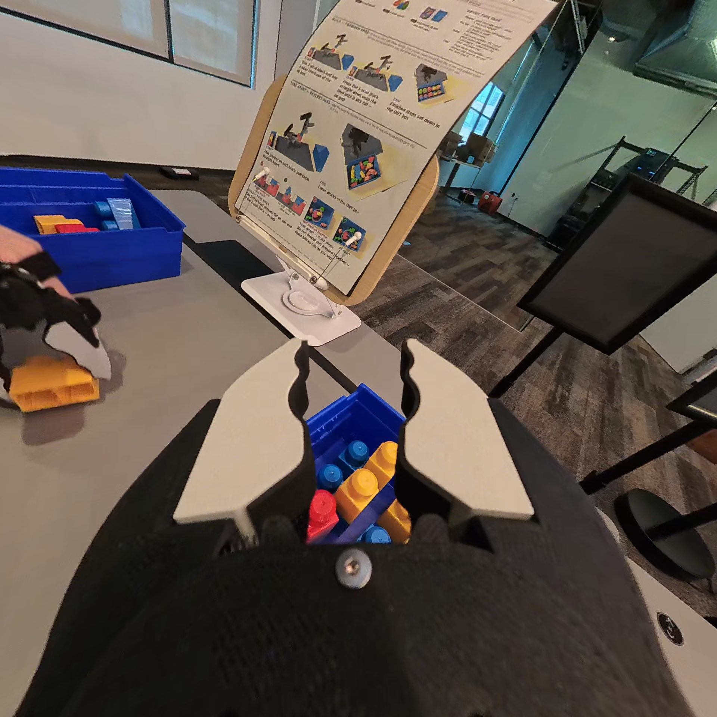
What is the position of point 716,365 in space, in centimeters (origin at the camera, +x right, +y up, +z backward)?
(329.5, -6.7, -276.9)

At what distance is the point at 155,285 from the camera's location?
21.04 inches

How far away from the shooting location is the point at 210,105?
2635 mm

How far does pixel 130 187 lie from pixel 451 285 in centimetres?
270.0

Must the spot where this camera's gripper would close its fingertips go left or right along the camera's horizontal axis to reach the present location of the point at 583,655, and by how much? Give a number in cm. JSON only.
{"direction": "right", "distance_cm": 3.2}

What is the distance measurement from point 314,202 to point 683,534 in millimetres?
2100

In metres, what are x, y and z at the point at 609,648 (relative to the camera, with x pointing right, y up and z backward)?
(0.037, -0.043, -0.045)

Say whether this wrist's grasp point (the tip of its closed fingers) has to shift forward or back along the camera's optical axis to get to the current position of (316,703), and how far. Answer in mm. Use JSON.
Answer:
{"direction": "back", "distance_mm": 108}

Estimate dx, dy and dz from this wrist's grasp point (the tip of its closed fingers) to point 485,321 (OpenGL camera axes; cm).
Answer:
(108.0, 31.0, -241.5)

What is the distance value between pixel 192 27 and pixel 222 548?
3606mm

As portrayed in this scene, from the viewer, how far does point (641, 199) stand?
0.566m

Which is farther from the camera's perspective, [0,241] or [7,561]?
[0,241]

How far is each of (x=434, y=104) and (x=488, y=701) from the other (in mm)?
496

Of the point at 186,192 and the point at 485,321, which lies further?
the point at 485,321

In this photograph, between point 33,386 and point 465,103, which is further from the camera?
point 465,103

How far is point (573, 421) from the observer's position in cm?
189.4

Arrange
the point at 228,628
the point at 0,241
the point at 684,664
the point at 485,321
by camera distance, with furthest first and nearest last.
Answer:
the point at 485,321 → the point at 684,664 → the point at 0,241 → the point at 228,628

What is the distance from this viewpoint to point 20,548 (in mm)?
256

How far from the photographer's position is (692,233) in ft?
1.841

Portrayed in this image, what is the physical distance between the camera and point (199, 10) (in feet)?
7.415

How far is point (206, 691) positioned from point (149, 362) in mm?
474

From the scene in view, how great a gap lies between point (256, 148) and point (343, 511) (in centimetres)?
56.3

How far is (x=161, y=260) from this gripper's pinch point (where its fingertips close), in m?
0.538

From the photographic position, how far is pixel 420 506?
0.236 feet

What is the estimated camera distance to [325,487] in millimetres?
322

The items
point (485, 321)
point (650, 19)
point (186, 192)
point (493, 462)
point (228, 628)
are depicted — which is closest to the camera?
point (228, 628)

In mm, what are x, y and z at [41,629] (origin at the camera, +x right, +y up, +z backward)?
(-242, -207, -230)
